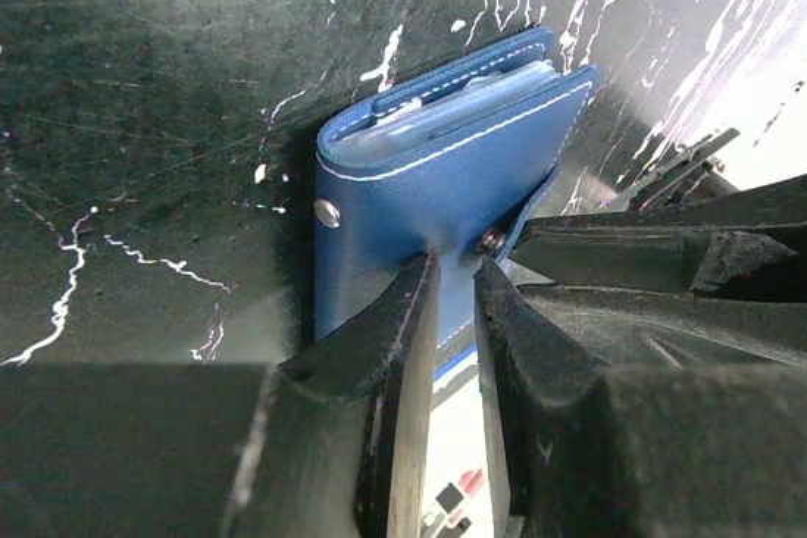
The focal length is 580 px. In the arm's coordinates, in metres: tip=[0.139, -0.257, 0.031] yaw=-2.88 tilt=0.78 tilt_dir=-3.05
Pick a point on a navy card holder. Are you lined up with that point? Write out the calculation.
Navy card holder: pixel (456, 196)
Going straight down, the gripper lands at: (446, 256)
Error right in the image ≈ 0.005 m
Error up in the image ≈ 0.025 m
Image right, in the arm's axes = (cos(yaw), sin(yaw)) = (cos(-2.88), sin(-2.88)) = (-0.966, -0.259)
Image up, in the arm's axes = (-sin(yaw), cos(yaw)) = (0.259, -0.966)
Move = error right × image right + error up × image up = 0.005 × (-0.966, -0.259) + 0.025 × (0.259, -0.966) = (0.002, -0.025) m
Target = tip + move = (0.139, -0.257) + (0.002, -0.025) = (0.141, -0.282) m
Distance to move = √(0.002² + (-0.025)²) = 0.025 m
Lined up (within 0.02 m)? 0.025 ≥ 0.02, so no
